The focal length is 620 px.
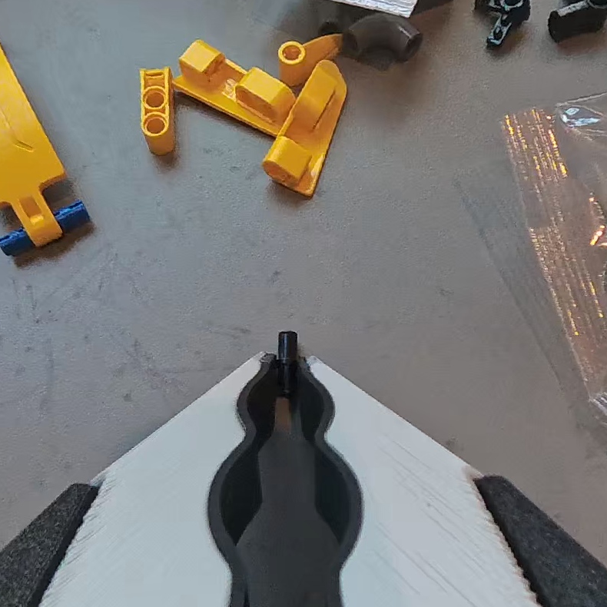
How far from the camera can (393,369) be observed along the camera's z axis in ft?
0.51

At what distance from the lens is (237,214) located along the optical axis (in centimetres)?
17.3

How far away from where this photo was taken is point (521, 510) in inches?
3.44

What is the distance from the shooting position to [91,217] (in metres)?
0.17

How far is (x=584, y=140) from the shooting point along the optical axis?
0.593 ft

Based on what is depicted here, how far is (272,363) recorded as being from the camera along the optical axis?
13.7cm

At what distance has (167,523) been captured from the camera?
8.3 cm

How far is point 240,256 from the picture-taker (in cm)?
16.8
